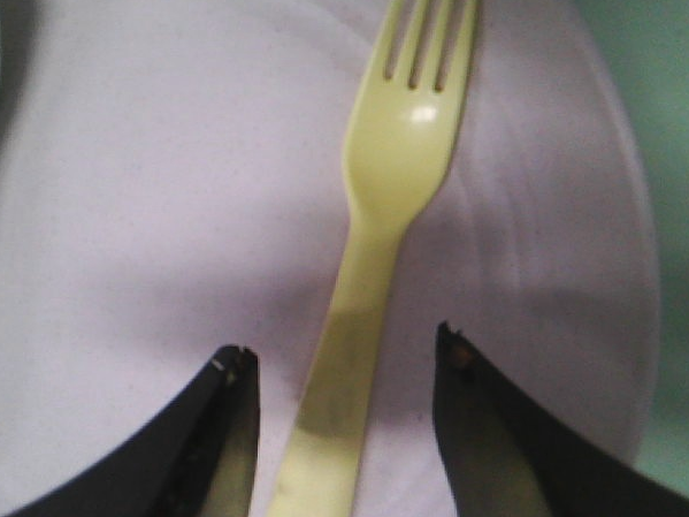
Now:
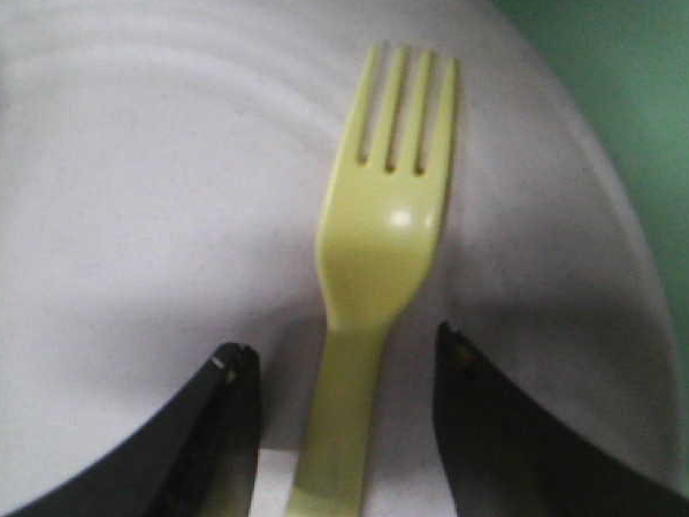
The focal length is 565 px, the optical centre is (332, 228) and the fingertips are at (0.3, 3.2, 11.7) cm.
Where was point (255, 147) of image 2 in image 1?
[291, 64]
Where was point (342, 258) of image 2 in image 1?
[365, 164]
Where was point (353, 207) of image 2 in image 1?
[377, 120]
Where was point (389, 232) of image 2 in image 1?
[408, 142]
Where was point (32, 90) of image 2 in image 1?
out of view
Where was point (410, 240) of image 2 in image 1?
[428, 148]
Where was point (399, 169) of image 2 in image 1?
[421, 87]
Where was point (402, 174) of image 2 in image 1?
[422, 91]
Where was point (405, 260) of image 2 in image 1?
[423, 167]
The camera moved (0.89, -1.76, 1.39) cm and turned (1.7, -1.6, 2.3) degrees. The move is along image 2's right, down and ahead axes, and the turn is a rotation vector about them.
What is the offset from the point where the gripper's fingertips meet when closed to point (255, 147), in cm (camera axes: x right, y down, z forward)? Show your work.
In image 1: (291, 64)
Lens distortion: small
Corrected for the turn = (291, 64) rotated by (-1.7, 1.6, -2.3) degrees = (301, 84)
Disparity in y = 84 - 147 = -63 px
Pixels from centre = 84 - 228 = -144 px
Depth = (focal length * move down - pixels from centre * move ahead) / disparity = (565 * (-1.76) - (-144) * 1.39) / (-63) = (-994.4 - (-200.16)) / (-63) = -794.24 / (-63) = 12.6 cm
Right of the camera = (x - centre x) * depth / focal length = (255 - 332) * 12.6 / 565 = -1.7 cm
Down from the camera = (y - centre y) * depth / focal length = (147 - 228) * 12.6 / 565 = -1.8 cm
From the fingertips = (right, down, depth) - fingertips = (-1.7, -1.8, 12.6) - (0.3, 3.2, 11.7) = (-2.0, -5.0, 0.9) cm
Between the fingers? no
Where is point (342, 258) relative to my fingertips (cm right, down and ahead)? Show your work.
In image 1: (365, 164)
Lens distortion: small
Corrected for the turn = (365, 164) rotated by (-1.7, 1.6, -2.3) degrees = (378, 179)
Disparity in y = 179 - 258 = -79 px
Pixels from centre = 179 - 228 = -49 px
Depth = (focal length * move down - pixels from centre * move ahead) / disparity = (565 * (-1.76) - (-49) * 1.39) / (-79) = (-994.4 - (-68.11)) / (-79) = -926.29 / (-79) = 11.7 cm
Right of the camera = (x - centre x) * depth / focal length = (342 - 332) * 11.7 / 565 = 0.2 cm
Down from the camera = (y - centre y) * depth / focal length = (258 - 228) * 11.7 / 565 = 0.6 cm
From the fingertips = (right, down, depth) - fingertips = (0.2, 0.6, 11.7) - (0.3, 3.2, 11.7) = (-0.1, -2.6, 0.0) cm
Between the fingers? no
